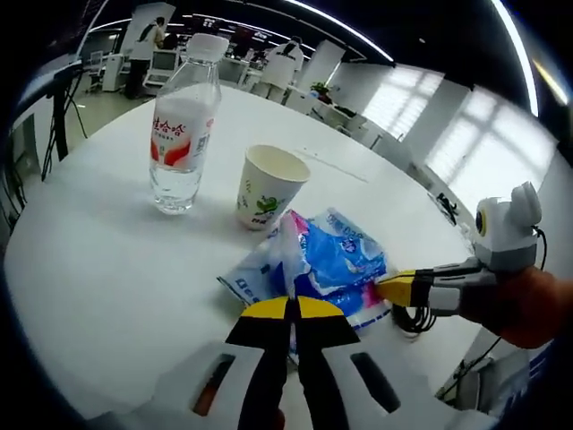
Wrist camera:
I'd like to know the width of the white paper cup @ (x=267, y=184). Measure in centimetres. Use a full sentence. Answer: To grasp the white paper cup @ (x=267, y=184), the gripper must open about 5.7 centimetres.
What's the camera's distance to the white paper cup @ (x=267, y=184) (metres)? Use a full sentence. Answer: The white paper cup @ (x=267, y=184) lies at roughly 0.172 metres from the camera.
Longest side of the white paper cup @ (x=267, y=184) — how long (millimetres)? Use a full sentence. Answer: The longest visible dimension of the white paper cup @ (x=267, y=184) is 92 millimetres.
